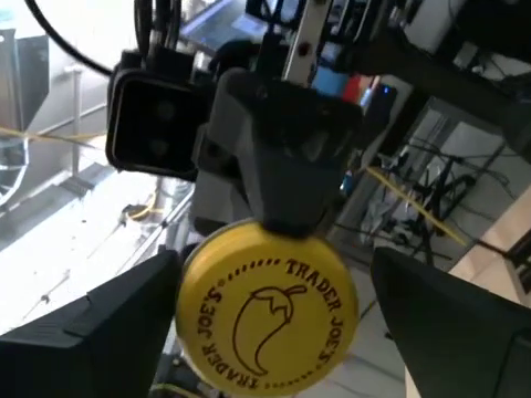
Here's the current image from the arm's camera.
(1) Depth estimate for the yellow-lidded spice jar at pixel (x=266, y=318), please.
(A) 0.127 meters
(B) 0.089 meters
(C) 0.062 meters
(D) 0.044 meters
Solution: B
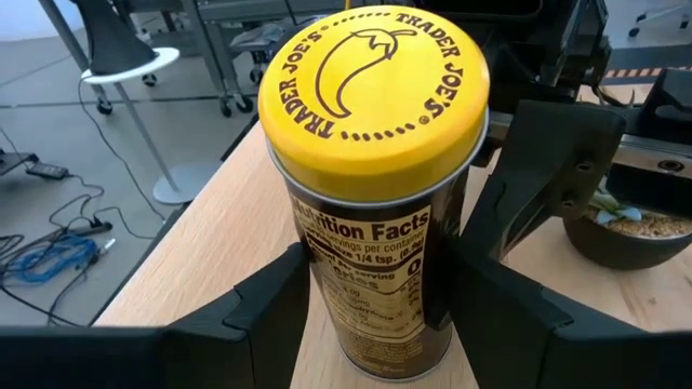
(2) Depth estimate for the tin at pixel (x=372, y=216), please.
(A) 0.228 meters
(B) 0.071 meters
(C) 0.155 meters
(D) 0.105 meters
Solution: B
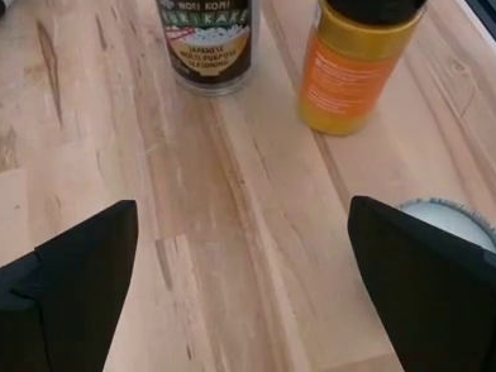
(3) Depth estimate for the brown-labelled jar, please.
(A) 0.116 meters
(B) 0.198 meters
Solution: B
